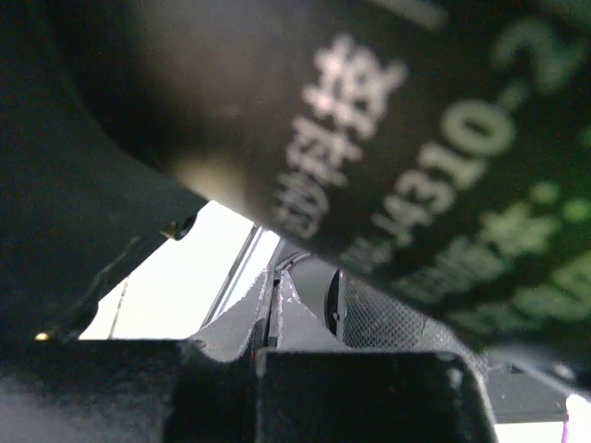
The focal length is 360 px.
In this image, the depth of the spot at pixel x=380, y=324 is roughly 5.1in.
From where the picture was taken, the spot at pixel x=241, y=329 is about 3.0in away.
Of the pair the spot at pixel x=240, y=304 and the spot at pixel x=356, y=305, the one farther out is the spot at pixel x=356, y=305.
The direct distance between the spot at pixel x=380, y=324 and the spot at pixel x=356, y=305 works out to 0.5in.
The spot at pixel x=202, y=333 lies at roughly 3.0in from the camera.
